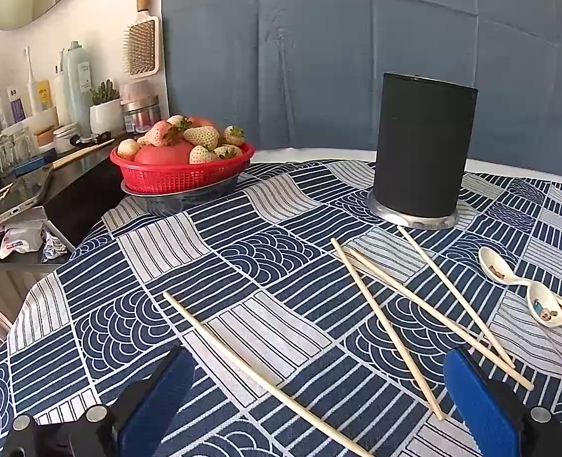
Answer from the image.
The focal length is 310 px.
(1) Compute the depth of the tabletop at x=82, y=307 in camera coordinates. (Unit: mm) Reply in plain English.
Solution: Along the camera's viewing axis, the tabletop at x=82, y=307 is 225 millimeters out.
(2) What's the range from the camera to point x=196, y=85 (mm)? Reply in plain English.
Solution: Point x=196, y=85 has a depth from the camera of 533 millimeters.
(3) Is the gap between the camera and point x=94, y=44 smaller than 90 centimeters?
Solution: Yes
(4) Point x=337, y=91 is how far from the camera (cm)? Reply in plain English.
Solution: The z-distance from the camera to point x=337, y=91 is 51.6 centimeters.
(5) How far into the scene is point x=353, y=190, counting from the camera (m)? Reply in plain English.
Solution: The distance between the lens and point x=353, y=190 is 0.407 meters.
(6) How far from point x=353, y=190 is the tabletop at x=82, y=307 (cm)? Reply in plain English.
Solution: The tabletop at x=82, y=307 and point x=353, y=190 sit about 34.7 centimeters from each other.
